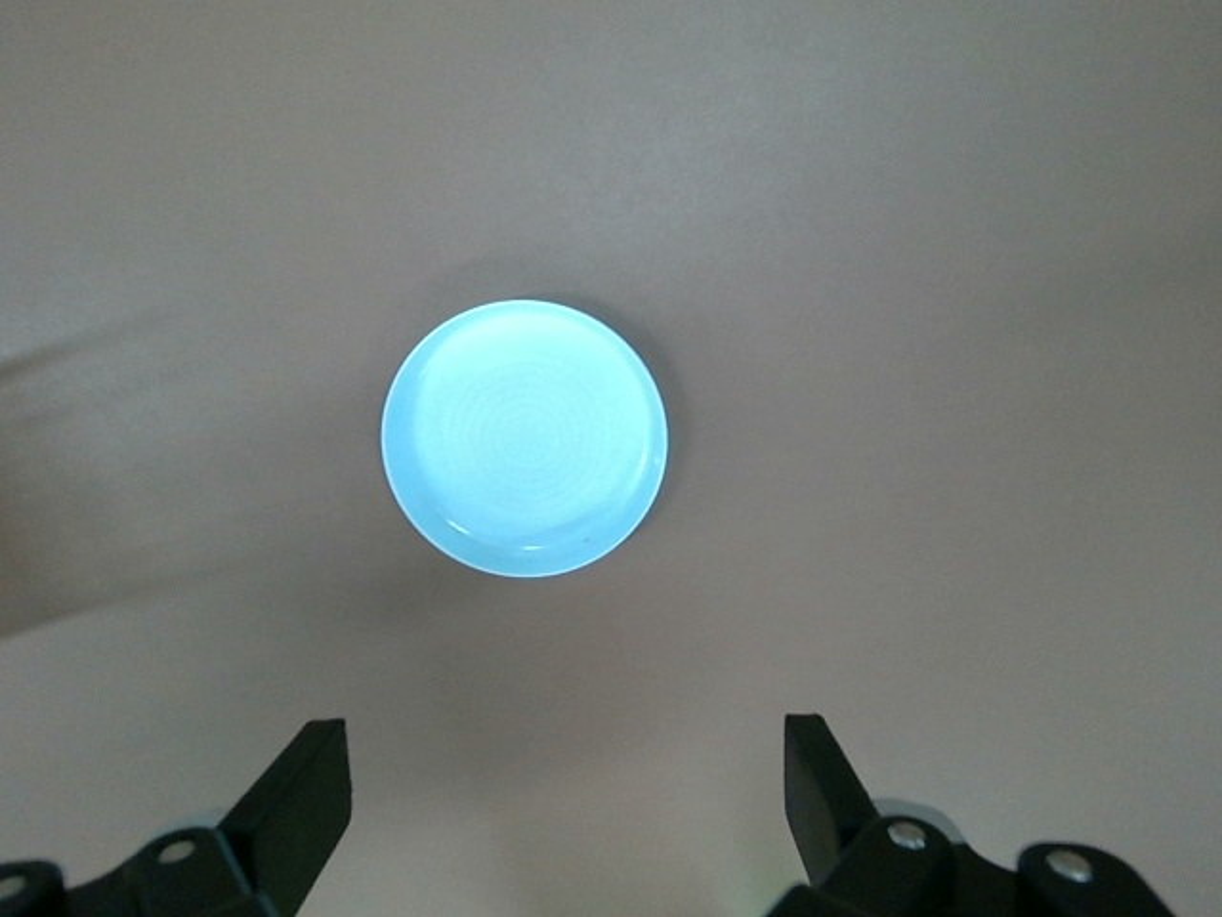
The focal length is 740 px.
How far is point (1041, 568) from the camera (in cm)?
54.0
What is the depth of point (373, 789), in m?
0.559
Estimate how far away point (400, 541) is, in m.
0.510
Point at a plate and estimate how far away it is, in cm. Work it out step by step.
Position in the image: (524, 419)
Opposite edges: (382, 438), (667, 438)
Size in pixels = 667 - 382 = 285 px
Real size: about 18.6 cm
Distance from the camera = focal length * real size / size in pixels = 740 * 18.6 / 285 = 48.3 cm
